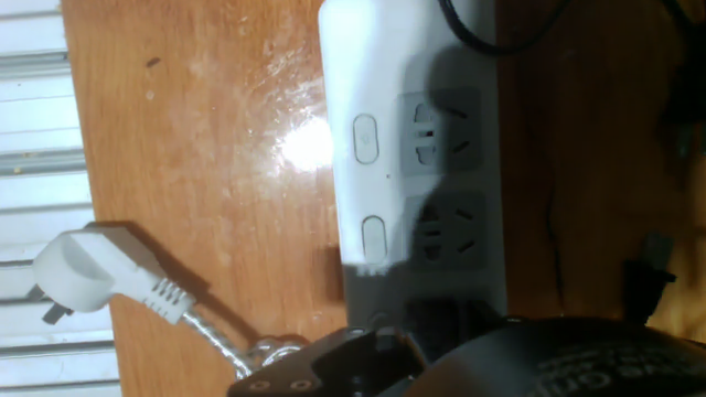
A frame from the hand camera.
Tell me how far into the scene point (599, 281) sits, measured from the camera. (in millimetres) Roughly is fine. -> around 243 millimetres
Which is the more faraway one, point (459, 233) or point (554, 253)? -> point (554, 253)
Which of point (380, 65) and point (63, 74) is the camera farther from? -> point (63, 74)
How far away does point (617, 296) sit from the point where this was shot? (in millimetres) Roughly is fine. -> around 244 millimetres
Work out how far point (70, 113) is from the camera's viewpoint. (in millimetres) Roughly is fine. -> around 235 millimetres
